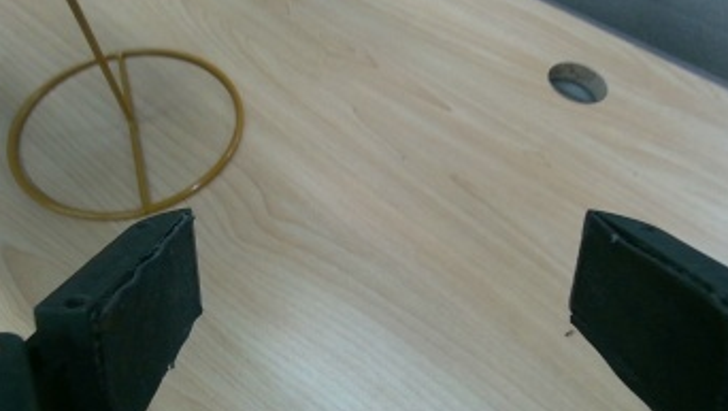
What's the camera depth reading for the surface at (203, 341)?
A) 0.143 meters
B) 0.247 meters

B)

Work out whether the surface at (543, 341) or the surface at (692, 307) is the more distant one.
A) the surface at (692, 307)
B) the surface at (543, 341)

B)

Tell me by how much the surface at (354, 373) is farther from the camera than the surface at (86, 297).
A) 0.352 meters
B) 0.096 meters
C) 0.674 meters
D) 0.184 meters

D)

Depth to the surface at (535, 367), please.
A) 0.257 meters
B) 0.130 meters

A)

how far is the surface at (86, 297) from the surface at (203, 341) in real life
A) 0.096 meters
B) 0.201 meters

B)

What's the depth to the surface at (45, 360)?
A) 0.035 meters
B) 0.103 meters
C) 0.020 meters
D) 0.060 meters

D)

